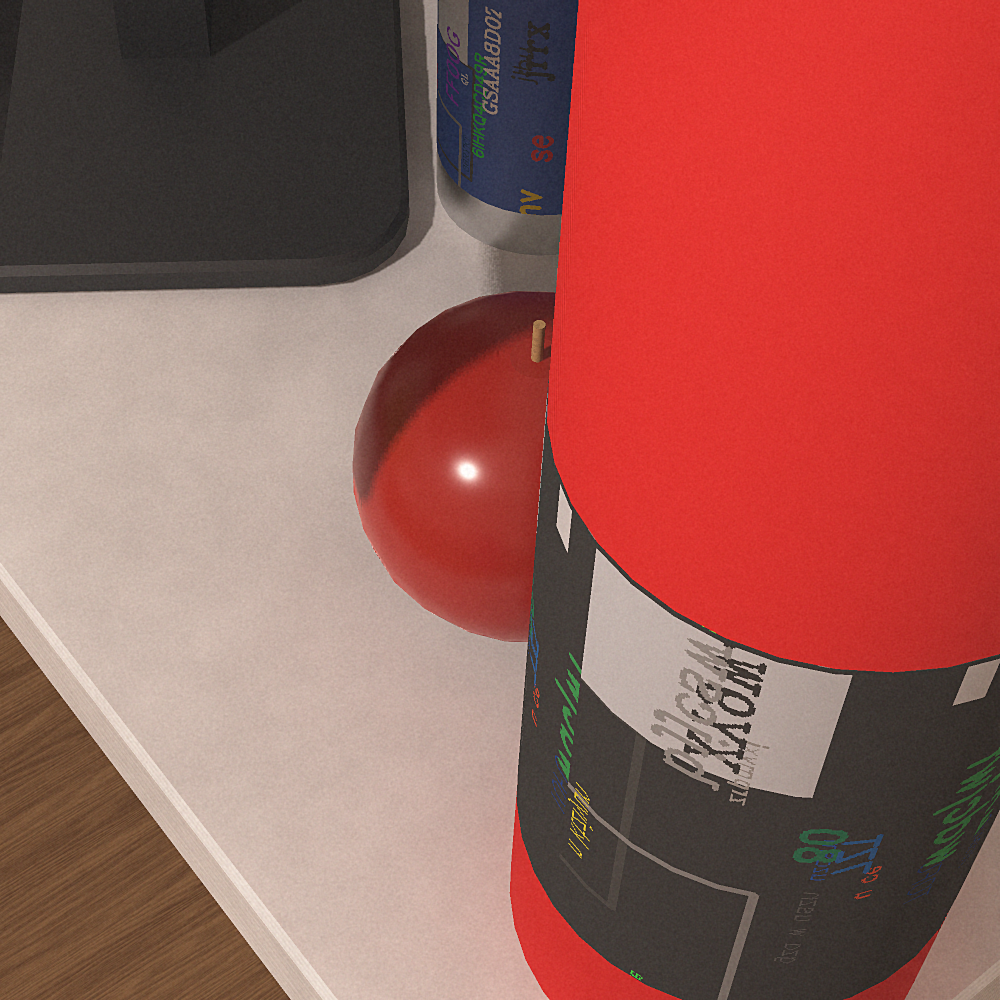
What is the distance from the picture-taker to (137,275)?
1.640 feet

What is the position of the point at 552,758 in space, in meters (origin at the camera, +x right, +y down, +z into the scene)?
(0.009, 0.044, 0.327)

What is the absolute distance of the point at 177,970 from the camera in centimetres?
108.0

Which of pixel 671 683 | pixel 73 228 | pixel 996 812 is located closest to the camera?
pixel 671 683

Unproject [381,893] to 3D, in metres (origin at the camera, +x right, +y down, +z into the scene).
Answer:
(-0.025, 0.082, 0.404)

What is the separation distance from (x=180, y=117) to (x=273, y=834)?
21.8 cm

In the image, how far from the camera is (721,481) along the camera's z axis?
23.7 cm

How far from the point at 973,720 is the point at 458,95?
0.869ft

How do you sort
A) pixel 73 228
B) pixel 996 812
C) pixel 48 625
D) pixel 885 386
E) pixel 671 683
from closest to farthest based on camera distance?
pixel 885 386
pixel 671 683
pixel 996 812
pixel 48 625
pixel 73 228

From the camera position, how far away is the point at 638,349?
23.4cm

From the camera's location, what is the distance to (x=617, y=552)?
265mm

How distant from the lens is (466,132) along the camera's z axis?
495 millimetres

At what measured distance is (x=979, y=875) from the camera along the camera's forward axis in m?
0.411

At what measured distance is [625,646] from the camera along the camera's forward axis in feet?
0.913

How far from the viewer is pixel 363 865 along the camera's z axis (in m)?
0.408

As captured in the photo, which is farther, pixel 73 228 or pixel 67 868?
pixel 67 868

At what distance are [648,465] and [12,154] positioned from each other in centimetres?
32.7

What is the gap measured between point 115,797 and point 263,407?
71.1cm

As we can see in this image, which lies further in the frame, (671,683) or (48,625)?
(48,625)

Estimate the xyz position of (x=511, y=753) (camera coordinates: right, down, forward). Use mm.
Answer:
(3, 56, 426)

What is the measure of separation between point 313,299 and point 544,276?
0.062 m

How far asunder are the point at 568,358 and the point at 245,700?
197mm

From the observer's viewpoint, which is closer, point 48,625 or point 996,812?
point 996,812
